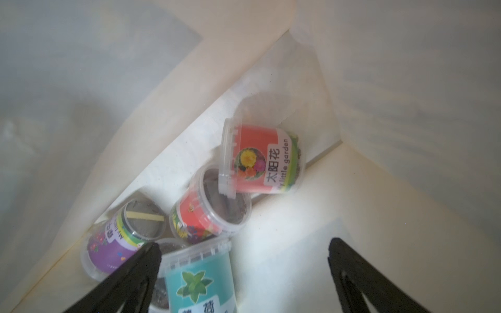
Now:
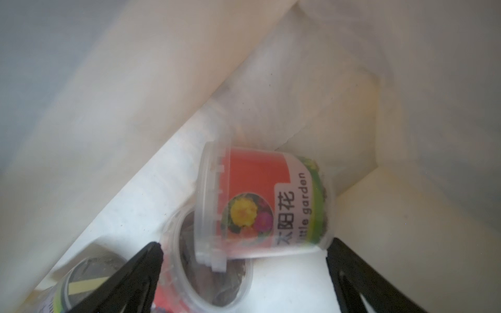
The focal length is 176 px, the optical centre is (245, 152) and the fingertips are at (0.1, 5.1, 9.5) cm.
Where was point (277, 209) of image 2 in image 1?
[268, 158]
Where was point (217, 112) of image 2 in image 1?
[233, 99]
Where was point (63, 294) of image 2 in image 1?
[123, 216]
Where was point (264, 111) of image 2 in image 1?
[266, 99]
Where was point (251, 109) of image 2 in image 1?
[257, 97]
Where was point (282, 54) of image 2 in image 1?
[279, 61]
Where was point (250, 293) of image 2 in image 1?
[250, 223]
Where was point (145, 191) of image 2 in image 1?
[178, 154]
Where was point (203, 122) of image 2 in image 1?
[223, 105]
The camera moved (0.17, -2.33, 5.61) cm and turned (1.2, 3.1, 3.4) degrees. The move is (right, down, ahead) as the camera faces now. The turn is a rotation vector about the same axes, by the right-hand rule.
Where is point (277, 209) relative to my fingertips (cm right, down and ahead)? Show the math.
Match in image 1: (268, 158)
Lens distortion: small, but non-square pixels can throw off triangulation
Estimated depth ≈ 8.9 cm
Right of the camera ≈ 1.6 cm
Down from the camera ≈ 2.7 cm
From the fingertips = (right, down, depth) - fingertips = (1.6, 2.7, 8.9) - (0.1, 5.1, 9.5) = (1.5, -2.4, -0.6) cm
Would the fingertips close on that exact spot? no
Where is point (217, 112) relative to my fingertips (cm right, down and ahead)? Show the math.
Match in image 1: (233, 99)
Lens distortion: small, but non-square pixels can throw off triangulation
Estimated depth ≈ 13.5 cm
Right of the camera ≈ -2.2 cm
Down from the camera ≈ -2.8 cm
From the fingertips = (right, down, depth) - fingertips = (-2.2, -2.8, 13.5) - (0.1, 5.1, 9.5) = (-2.3, -7.9, 4.0) cm
Would the fingertips close on that exact spot? no
